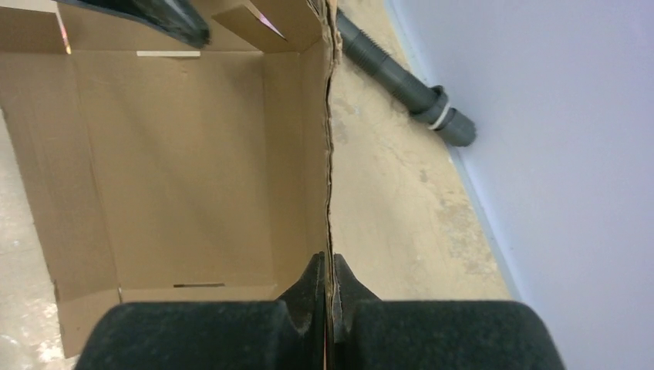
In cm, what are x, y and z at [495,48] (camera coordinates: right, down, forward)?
(24.4, -21.2, 50.1)

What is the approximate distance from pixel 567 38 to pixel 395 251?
1.207ft

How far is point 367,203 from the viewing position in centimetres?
52.4

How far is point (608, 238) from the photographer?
1.512ft

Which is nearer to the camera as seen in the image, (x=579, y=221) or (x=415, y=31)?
(x=579, y=221)

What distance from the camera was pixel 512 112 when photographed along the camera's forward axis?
515mm

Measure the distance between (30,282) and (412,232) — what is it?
1.622 ft

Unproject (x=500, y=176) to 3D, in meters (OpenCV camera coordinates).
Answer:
(0.286, -0.023, 0.572)

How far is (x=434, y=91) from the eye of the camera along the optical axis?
55.8 cm

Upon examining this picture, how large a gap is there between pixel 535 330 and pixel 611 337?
66.1 cm

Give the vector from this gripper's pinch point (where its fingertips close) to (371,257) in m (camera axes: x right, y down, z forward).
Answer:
(0.060, 0.078, 0.363)

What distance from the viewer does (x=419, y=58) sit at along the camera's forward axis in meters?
0.619

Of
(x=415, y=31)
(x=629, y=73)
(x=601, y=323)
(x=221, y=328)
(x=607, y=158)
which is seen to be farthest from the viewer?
(x=415, y=31)

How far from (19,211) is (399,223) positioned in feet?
1.593

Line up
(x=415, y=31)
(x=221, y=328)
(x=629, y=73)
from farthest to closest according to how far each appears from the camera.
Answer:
(x=415, y=31), (x=629, y=73), (x=221, y=328)

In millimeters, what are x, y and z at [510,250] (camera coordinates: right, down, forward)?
(323, 112, 609)

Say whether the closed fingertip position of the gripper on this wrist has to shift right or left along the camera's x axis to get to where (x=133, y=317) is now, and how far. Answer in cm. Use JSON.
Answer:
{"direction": "left", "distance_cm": 1.9}

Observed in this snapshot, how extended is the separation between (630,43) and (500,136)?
20.0 cm

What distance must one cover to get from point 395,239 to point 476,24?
356 mm

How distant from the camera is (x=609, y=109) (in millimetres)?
408

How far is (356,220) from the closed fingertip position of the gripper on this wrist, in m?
0.367

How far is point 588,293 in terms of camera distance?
1.685 ft

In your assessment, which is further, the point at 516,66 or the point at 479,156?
the point at 479,156

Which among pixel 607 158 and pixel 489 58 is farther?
pixel 489 58

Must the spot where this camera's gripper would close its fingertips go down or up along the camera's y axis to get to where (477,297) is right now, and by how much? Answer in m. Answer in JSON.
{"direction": "down", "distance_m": 0.158}

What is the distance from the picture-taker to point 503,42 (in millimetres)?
486

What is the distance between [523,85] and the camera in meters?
0.485
